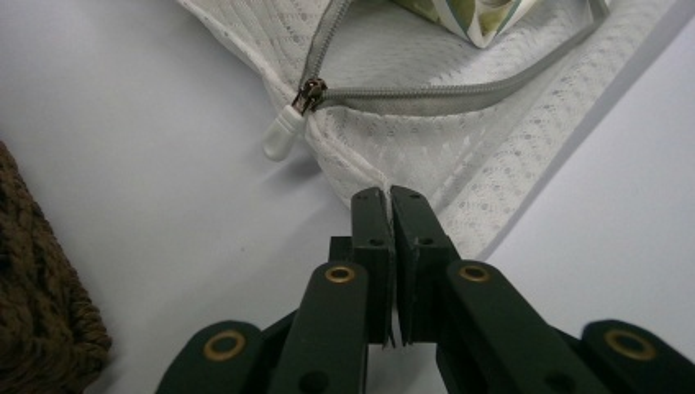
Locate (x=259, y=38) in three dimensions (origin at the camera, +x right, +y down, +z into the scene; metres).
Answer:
(-0.031, -0.057, 0.126)

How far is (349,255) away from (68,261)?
0.09m

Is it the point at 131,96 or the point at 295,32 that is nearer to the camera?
the point at 295,32

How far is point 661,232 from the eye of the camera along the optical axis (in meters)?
0.13

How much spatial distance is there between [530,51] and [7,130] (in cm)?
22.1

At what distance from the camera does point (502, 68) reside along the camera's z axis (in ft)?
0.49

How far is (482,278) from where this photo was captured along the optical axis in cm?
6.8

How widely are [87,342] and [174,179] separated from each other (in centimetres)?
5.8

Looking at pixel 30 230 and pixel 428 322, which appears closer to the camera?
pixel 428 322

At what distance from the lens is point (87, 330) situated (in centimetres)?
9.3

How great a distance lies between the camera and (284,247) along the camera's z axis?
0.12 m

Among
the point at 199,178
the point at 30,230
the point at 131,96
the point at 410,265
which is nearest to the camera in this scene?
the point at 410,265

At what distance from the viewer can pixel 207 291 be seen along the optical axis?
10.7 cm

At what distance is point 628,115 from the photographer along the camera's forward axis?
0.15m

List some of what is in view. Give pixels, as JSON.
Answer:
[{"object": "mesh", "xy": [426, 174]}]

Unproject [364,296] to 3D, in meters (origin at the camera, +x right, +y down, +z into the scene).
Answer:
(0.003, 0.018, 0.063)

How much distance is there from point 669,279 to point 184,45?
0.22 m

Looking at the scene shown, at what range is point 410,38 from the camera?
0.544 feet
